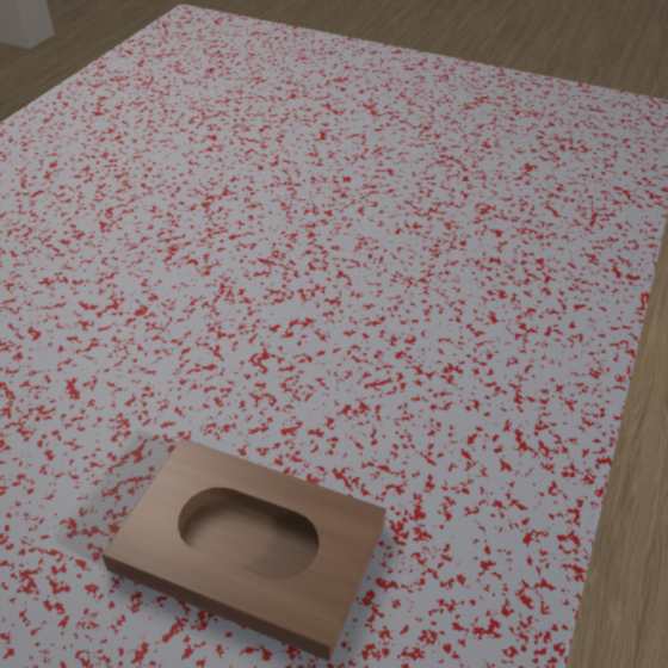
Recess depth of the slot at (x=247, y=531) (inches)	0.5
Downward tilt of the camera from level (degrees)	45
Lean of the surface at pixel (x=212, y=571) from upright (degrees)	90
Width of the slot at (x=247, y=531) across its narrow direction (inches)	1.5
